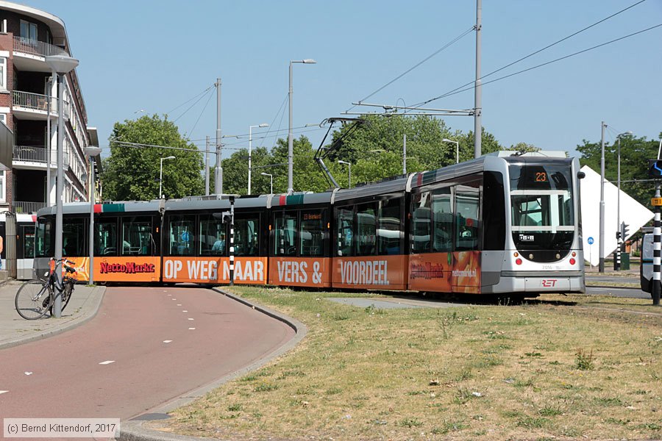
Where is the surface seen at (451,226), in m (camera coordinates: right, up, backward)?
(2.92, -0.13, -21.25)

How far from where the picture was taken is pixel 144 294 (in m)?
29.4

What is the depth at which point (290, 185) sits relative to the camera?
39.2 metres

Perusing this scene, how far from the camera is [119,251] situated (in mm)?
35250

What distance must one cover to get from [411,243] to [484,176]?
412cm

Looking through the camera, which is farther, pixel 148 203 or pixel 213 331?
pixel 148 203

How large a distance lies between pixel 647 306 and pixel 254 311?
9.08 meters

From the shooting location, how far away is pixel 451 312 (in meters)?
16.2

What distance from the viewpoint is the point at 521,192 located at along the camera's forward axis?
19672 millimetres

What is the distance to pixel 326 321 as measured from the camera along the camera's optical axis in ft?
53.8

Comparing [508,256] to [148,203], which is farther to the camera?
[148,203]

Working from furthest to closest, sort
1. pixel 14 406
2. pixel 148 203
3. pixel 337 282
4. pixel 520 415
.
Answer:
pixel 148 203 > pixel 337 282 > pixel 14 406 > pixel 520 415

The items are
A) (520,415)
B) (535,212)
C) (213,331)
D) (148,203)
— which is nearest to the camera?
(520,415)

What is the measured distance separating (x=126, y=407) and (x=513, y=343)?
4.97m

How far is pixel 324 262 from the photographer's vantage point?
2811 centimetres

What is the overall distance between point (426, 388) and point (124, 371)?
4.57 metres

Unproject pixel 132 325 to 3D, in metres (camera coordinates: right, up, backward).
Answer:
(-4.05, -2.15, -17.94)

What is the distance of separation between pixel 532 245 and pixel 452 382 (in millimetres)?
11368

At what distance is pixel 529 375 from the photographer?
8.87m

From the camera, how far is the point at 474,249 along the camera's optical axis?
2012 cm

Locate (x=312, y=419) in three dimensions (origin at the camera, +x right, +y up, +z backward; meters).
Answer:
(-0.16, -1.65, -7.31)

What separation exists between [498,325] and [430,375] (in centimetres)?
446

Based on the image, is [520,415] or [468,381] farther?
[468,381]
